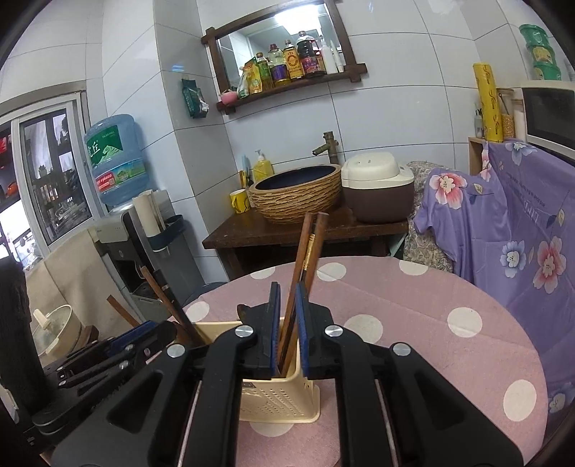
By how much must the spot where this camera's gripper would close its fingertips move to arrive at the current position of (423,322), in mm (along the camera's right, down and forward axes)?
(225, 113, 166)

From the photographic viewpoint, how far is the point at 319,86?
87.3 centimetres

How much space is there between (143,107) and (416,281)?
116.7 cm

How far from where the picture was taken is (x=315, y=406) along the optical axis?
0.675 ft

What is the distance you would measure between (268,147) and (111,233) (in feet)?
2.845

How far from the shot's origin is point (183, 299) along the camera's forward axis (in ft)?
3.073

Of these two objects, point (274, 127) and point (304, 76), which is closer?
point (304, 76)

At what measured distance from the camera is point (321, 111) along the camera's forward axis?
934mm

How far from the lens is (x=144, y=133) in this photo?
2.554 ft

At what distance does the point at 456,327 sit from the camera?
256mm

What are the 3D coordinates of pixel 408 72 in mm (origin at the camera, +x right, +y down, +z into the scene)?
(567, -745, 711)

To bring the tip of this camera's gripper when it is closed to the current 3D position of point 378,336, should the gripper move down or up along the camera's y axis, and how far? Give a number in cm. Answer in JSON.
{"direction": "down", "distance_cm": 13.1}

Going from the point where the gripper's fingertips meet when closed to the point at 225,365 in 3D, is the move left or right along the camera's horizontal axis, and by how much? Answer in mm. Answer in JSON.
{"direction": "left", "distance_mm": 21}

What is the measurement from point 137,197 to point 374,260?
0.798 meters

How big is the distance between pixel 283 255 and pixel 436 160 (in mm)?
922

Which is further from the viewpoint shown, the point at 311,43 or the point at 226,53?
the point at 226,53

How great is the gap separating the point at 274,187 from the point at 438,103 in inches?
36.00

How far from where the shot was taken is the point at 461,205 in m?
0.502

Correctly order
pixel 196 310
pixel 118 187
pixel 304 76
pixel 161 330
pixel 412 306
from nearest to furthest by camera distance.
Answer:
pixel 161 330 → pixel 412 306 → pixel 196 310 → pixel 118 187 → pixel 304 76

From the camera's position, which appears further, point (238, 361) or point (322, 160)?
point (322, 160)

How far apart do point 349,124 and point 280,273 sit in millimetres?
788

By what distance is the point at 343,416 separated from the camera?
43 mm

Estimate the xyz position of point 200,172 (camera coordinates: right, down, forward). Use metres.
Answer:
(-0.385, -0.266, 0.902)

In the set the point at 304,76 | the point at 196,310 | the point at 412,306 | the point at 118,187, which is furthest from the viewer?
the point at 304,76

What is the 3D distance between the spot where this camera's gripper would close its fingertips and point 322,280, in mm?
365

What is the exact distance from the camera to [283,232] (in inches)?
29.90

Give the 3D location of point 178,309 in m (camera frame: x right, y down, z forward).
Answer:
(-0.120, 0.085, 0.212)
